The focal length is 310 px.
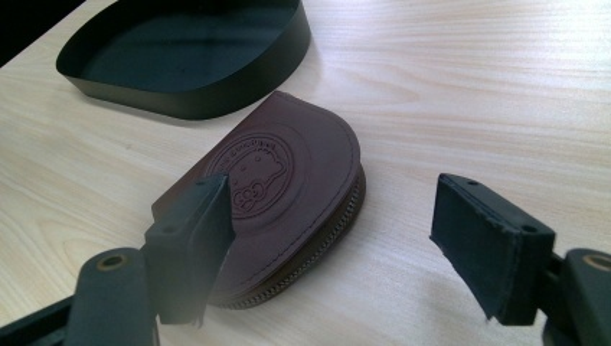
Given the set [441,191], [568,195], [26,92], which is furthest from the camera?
[26,92]

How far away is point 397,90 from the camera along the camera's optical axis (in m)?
0.199

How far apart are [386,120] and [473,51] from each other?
75 mm

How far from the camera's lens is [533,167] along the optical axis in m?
0.146

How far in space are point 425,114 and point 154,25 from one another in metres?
0.348

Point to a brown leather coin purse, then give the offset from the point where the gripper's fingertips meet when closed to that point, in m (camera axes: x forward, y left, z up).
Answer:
(288, 173), offset (0.038, 0.016, 0.006)

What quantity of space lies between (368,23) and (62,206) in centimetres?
27.4

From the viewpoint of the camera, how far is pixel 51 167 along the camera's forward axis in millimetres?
270

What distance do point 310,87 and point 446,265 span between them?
14.8 cm

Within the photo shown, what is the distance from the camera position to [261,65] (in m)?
0.218

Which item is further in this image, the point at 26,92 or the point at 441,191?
the point at 26,92

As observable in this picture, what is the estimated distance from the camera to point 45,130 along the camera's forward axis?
0.312 meters

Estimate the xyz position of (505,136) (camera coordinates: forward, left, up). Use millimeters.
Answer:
(159, -103, 19)

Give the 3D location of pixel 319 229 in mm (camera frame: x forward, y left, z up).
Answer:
(134, -6, -24)

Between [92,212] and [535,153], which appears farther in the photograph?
[92,212]

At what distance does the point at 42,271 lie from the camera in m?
0.202

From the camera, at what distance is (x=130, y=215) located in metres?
0.207

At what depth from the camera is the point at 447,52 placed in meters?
0.204

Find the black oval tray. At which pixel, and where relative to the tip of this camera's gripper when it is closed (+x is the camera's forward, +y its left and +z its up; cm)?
(238,98), offset (11.5, 5.7, 6.0)
